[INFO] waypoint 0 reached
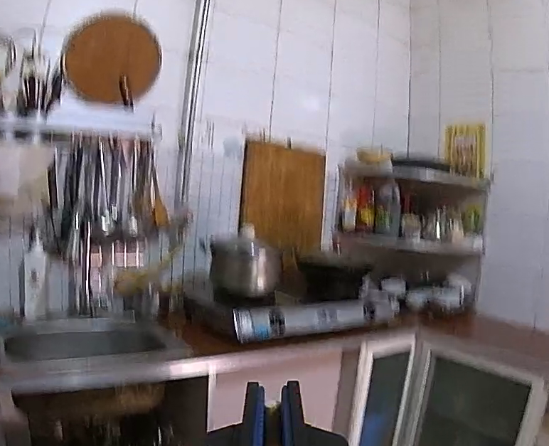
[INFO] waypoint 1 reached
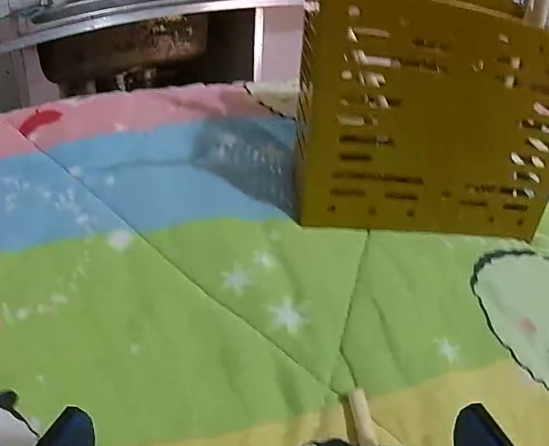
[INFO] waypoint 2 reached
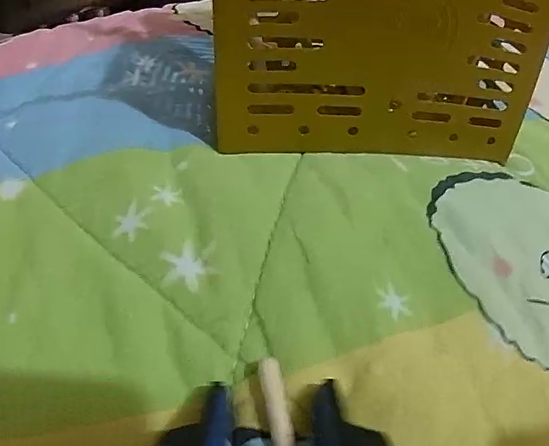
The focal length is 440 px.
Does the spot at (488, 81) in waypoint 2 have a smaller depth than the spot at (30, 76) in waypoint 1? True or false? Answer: True.
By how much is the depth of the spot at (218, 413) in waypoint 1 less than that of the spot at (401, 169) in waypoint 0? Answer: 5.9 ft.
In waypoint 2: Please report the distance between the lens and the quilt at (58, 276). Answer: 0.5 ft.
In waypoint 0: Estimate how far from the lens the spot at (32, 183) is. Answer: 3.9 ft.
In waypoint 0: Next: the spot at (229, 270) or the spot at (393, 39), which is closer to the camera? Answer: The spot at (229, 270).
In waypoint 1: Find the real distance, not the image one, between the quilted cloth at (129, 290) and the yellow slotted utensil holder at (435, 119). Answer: 0.5 ft.
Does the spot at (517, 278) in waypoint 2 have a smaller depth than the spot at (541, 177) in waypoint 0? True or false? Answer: True.
